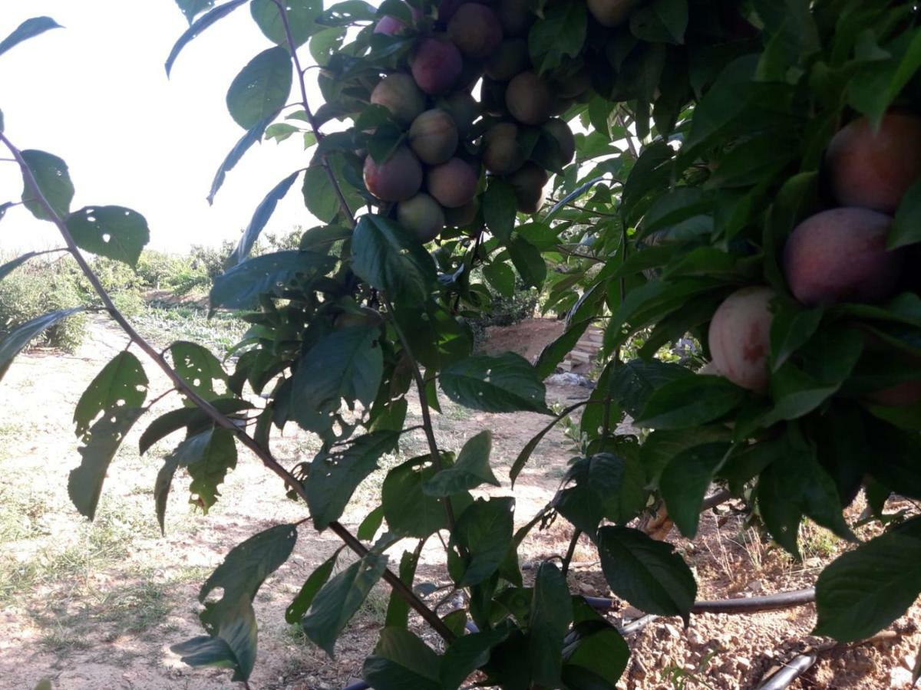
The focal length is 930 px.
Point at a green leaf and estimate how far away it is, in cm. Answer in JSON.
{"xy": [267, 277], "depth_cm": 59.3}
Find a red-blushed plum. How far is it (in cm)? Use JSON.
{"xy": [841, 257], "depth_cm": 39.2}
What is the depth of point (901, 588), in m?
0.426
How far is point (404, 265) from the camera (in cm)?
58.1
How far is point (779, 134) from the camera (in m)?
0.430
